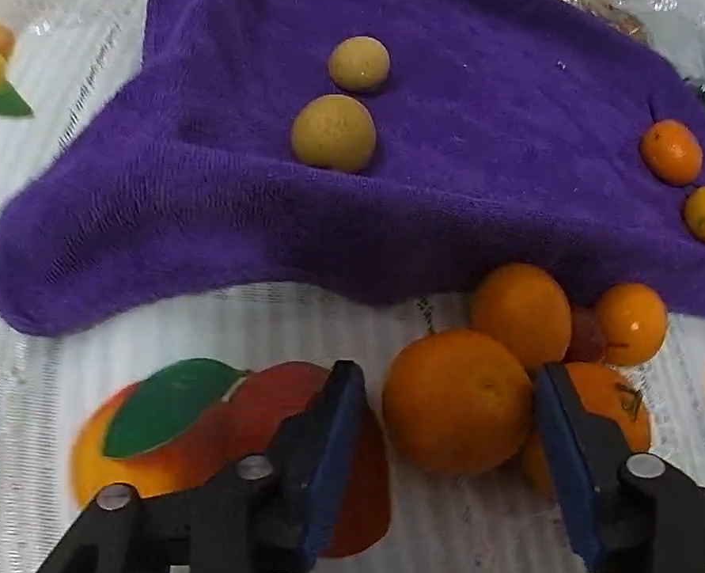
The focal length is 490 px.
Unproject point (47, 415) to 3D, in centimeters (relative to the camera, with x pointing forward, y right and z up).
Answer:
(10.3, -7.9, -3.3)

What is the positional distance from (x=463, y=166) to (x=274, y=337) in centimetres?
10.5

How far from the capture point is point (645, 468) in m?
0.068

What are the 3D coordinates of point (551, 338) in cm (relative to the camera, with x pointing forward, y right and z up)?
(13.1, 5.7, -1.6)

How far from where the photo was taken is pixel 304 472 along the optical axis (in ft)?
0.263

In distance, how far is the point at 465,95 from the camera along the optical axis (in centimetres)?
21.4

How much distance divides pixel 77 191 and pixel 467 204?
0.103m

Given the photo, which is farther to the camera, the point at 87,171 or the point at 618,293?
the point at 618,293

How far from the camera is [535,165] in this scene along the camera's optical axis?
8.11 inches

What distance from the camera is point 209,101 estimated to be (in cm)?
12.4

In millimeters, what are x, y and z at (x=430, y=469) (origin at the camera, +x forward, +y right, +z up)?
(115, 18, -46)

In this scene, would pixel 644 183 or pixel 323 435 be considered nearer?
pixel 323 435

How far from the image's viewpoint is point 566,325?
0.439ft

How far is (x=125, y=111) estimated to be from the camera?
110 millimetres

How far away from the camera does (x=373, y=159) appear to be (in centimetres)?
17.2

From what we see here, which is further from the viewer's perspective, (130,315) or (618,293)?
(618,293)

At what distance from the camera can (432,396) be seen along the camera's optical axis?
0.366 ft

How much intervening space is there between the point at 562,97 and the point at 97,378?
27.1cm

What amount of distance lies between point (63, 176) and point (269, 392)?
0.251 ft

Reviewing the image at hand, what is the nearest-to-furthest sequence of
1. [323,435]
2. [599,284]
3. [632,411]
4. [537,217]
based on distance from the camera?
[323,435]
[632,411]
[537,217]
[599,284]

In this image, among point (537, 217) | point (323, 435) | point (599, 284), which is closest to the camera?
point (323, 435)

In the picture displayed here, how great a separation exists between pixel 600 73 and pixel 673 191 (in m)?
0.112

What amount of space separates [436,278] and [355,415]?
5.5 centimetres
